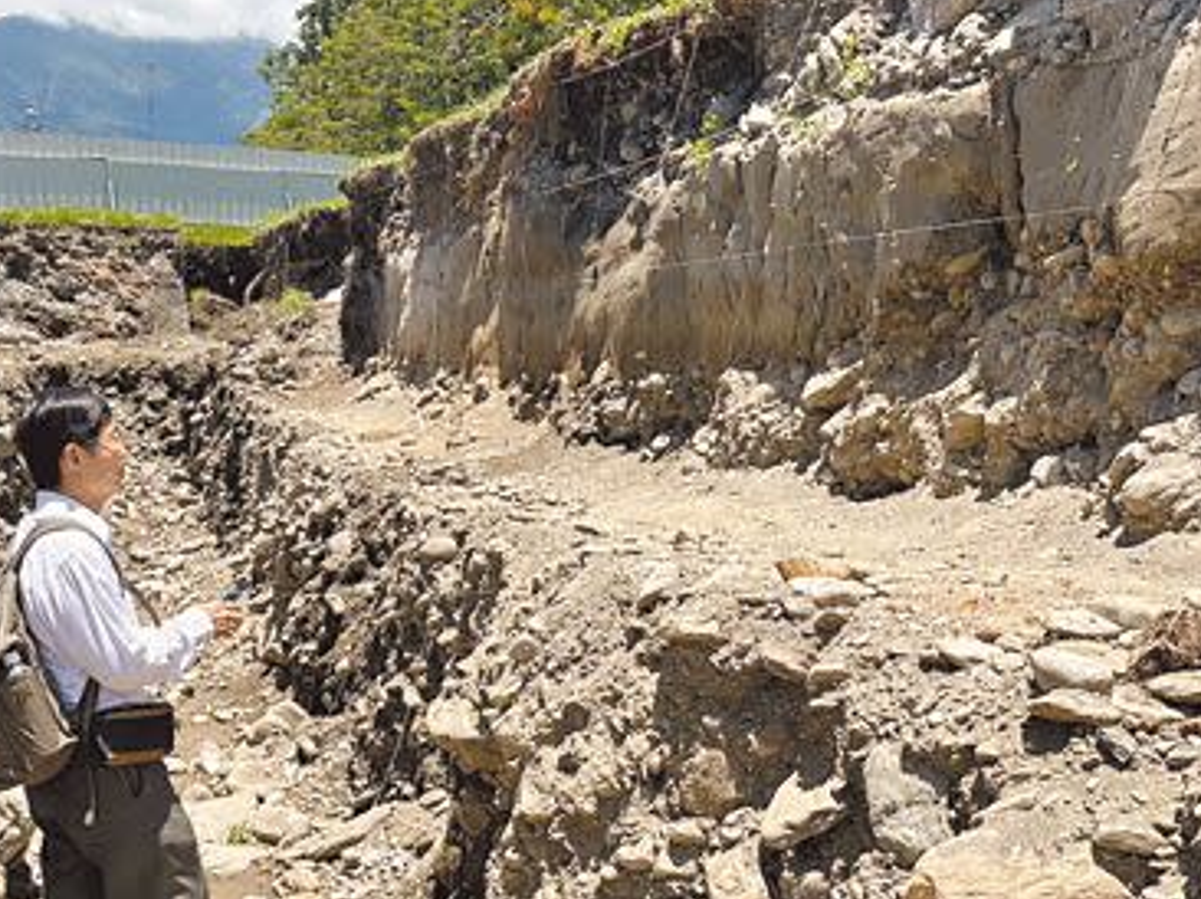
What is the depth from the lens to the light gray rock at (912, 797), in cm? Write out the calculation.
Edges: (867, 749), (936, 846)
Physical span across the line of sight ≈ 31.3 cm
Span in pixels = √((936 − 867)² + (846 − 749)²) = 119 px
Focal length ≈ 1350 px
Distance = focal length × physical span ÷ span in pixels = 1350 × 31.3 ÷ 119 = 355.1 cm
